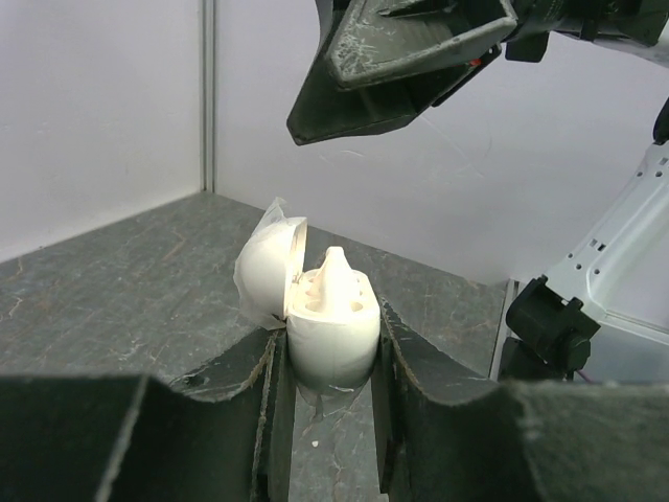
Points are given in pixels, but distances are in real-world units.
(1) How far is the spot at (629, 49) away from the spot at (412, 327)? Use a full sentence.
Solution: The spot at (412, 327) lies at a distance from the spot at (629, 49) of about 42.6 cm.
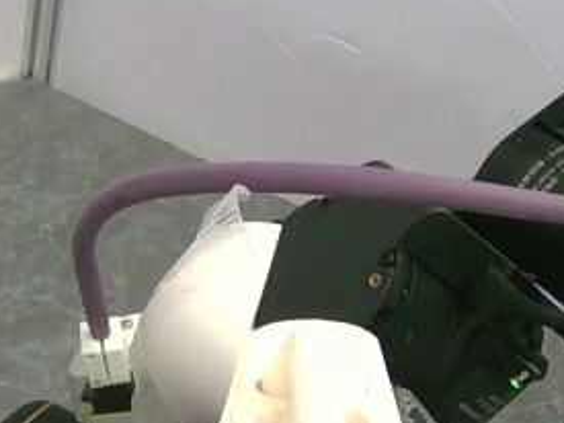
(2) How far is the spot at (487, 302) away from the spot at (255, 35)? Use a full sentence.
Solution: The spot at (255, 35) lies at a distance from the spot at (487, 302) of about 66.2 cm.
